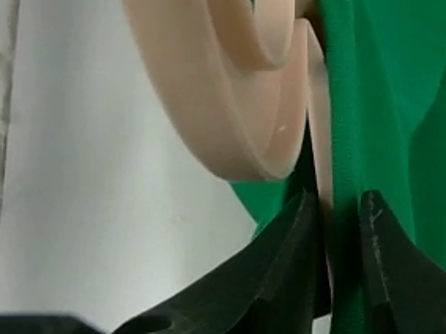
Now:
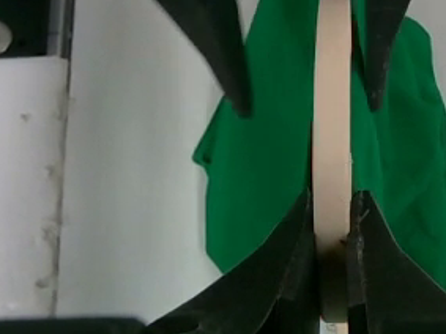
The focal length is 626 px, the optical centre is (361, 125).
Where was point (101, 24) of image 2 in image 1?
out of view
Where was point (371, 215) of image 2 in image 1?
on the gripper
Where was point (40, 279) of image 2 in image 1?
out of view
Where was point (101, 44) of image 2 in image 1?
out of view
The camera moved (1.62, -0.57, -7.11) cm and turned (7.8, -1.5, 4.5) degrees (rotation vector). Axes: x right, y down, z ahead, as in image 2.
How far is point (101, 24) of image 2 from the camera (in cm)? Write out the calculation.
Match in image 1: out of view, so can't triangulate
Depth ≈ 47.8 cm
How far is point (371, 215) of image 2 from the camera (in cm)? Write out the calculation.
Match in image 1: it moves with the camera, so can't triangulate
Depth ≈ 12.6 cm
